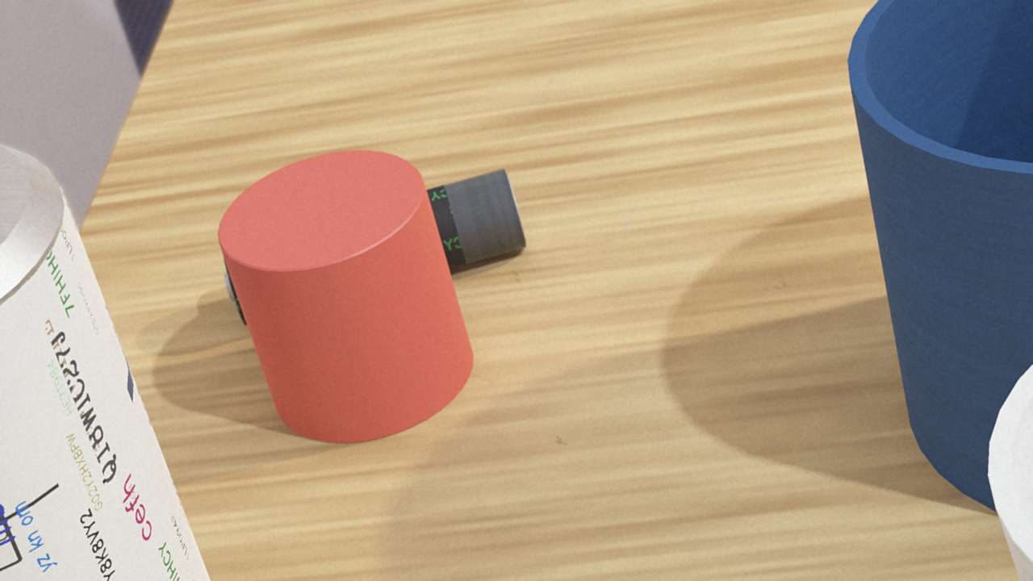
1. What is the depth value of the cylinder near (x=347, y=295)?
20.4 in.
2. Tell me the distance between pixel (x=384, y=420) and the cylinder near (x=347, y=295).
1.2 in.
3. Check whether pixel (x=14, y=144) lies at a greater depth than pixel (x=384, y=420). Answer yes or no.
Yes.
